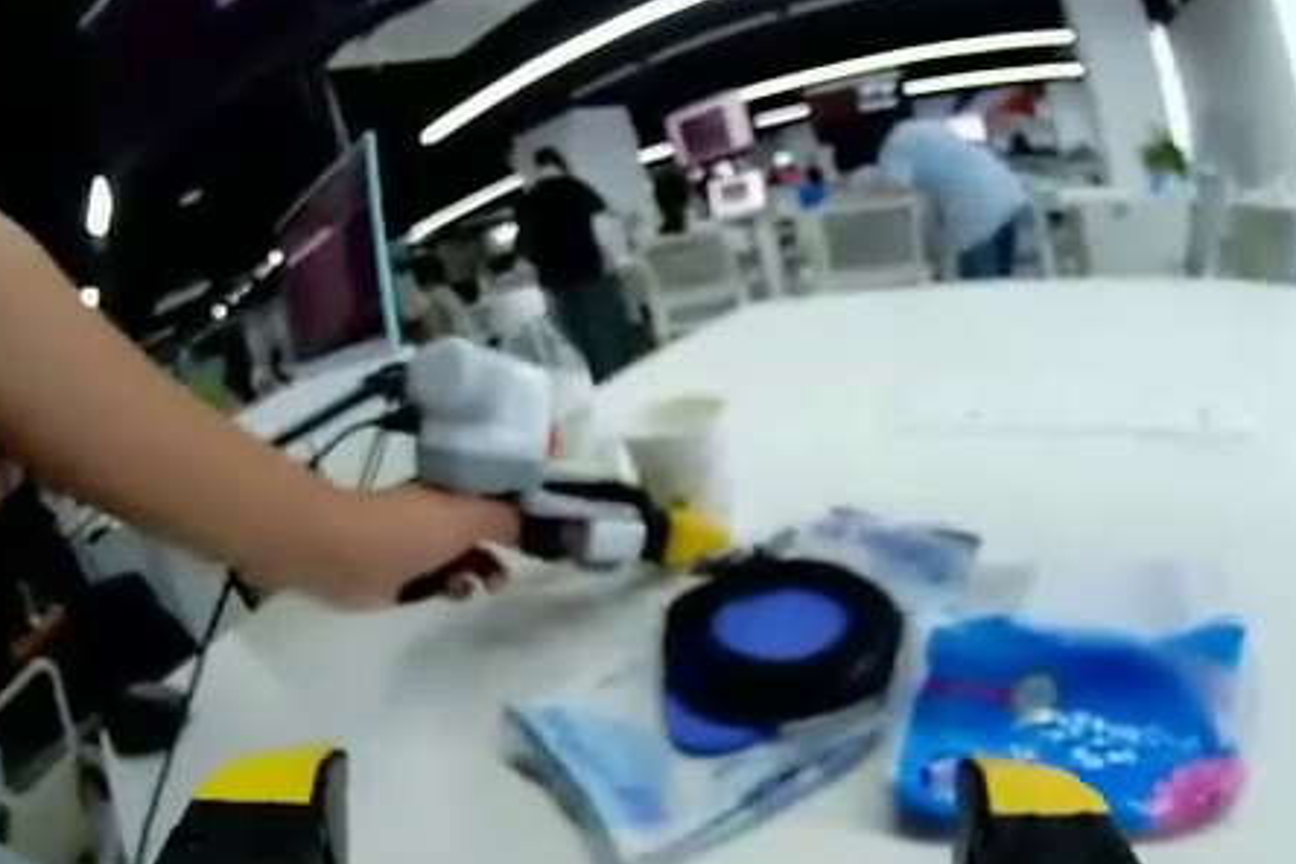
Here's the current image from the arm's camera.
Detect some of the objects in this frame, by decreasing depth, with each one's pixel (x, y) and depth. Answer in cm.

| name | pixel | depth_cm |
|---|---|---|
| white chair | [690, 278] | 291.6 |
| white chair | [868, 243] | 228.0 |
| white paper cup | [675, 445] | 34.8 |

